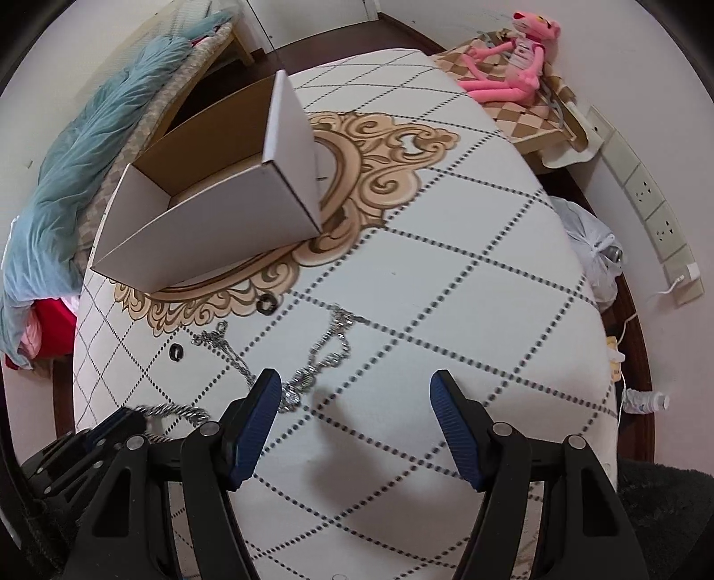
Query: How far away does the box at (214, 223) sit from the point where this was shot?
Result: About 13.8 centimeters
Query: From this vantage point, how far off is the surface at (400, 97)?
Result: About 20.4 centimeters
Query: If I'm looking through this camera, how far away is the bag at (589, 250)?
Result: About 36.4 centimeters
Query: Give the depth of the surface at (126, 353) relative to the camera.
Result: About 19.5 centimeters
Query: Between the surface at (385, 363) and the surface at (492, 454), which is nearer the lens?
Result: The surface at (492, 454)
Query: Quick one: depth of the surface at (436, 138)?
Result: About 17.8 centimeters
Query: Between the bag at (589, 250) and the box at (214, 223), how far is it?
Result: About 56.1 centimeters
